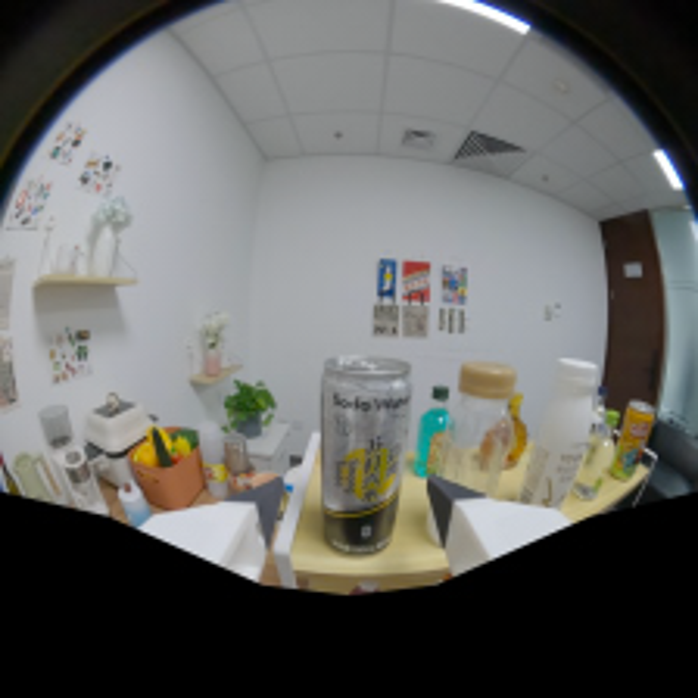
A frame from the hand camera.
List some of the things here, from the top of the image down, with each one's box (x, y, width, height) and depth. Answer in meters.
silver soda can: [321, 355, 90, 200], 0.137 m
white bottle: [520, 358, 78, 150], 0.150 m
clear jar with lid: [442, 361, 75, 138], 0.150 m
green potted plant: [224, 380, 53, 59], 1.282 m
teal bottle: [414, 386, 38, 91], 0.264 m
clear glass bottle: [505, 393, 22, 78], 0.264 m
white bottle: [196, 421, 35, 78], 0.593 m
orange basket: [128, 446, 78, 65], 0.486 m

